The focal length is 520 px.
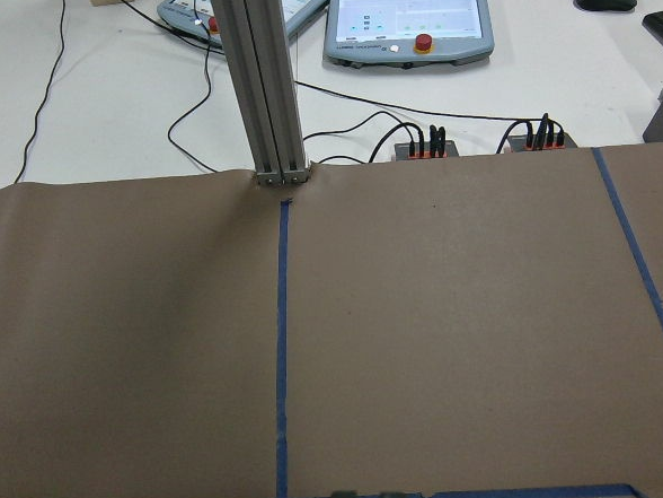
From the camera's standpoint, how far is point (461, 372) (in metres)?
0.529

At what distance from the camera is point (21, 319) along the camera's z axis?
596 mm

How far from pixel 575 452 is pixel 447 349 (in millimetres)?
146

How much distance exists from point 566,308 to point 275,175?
14.58 inches

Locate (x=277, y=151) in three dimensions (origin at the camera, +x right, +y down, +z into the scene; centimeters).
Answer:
(-6.4, -11.6, 62.3)

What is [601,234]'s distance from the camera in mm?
606

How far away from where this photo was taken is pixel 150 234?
2.131 ft

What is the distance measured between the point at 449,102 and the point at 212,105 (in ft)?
1.362

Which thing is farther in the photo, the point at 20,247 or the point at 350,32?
the point at 350,32

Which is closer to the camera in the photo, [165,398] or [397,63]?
[165,398]

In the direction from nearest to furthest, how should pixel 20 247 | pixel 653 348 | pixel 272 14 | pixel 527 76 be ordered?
1. pixel 272 14
2. pixel 653 348
3. pixel 20 247
4. pixel 527 76

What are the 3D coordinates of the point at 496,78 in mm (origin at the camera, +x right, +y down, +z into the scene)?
(288, -297, 908)

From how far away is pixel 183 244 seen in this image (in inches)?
25.11

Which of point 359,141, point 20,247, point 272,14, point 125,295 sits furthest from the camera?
point 359,141

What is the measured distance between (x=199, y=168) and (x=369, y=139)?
0.926 ft

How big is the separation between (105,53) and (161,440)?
829 mm

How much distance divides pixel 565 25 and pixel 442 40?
25.0cm

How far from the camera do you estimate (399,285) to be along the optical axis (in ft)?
1.927

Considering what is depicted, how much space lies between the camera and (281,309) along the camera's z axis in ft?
1.905

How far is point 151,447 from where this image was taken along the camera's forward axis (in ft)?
1.671

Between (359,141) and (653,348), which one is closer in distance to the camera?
(653,348)

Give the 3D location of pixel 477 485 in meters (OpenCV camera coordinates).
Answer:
(0.131, 0.212, 0.473)

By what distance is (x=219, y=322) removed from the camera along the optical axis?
0.578 m
